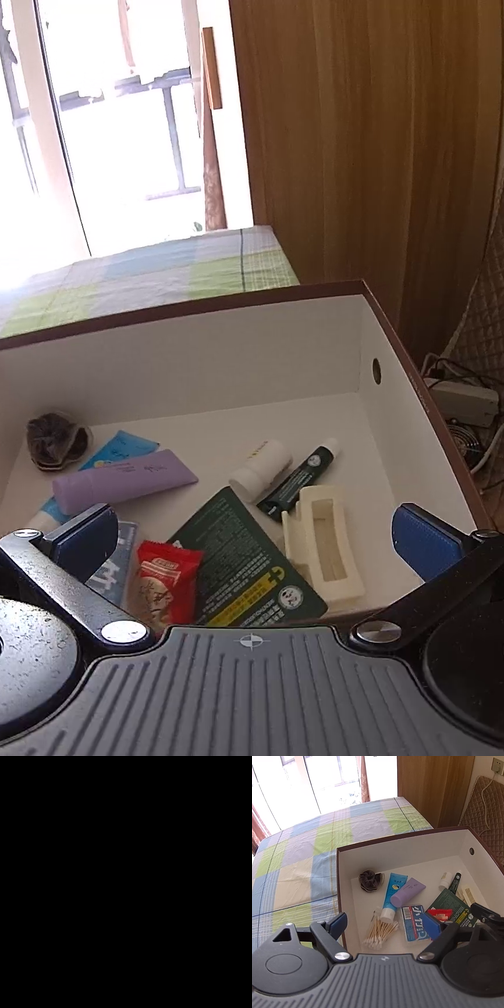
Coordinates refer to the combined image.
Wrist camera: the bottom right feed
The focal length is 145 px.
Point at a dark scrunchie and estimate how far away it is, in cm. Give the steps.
Location: (371, 881)
Edge pixels: (358, 877), (381, 884)
Apparent size = sqrt((381 - 358)^2 + (884 - 877)^2) = 24 px
Actual size ≈ 5.9 cm
Distance from the camera = focal length * actual size / apparent size = 145 * 5.9 / 24 = 35.6 cm
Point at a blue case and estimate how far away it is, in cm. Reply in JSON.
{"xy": [414, 923], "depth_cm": 27.7}
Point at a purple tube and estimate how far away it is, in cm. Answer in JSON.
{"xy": [407, 892], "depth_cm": 30.8}
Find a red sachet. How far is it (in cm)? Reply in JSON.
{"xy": [439, 914], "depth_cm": 27.6}
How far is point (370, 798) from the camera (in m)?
1.356
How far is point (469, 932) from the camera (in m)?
0.084
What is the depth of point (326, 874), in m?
0.406
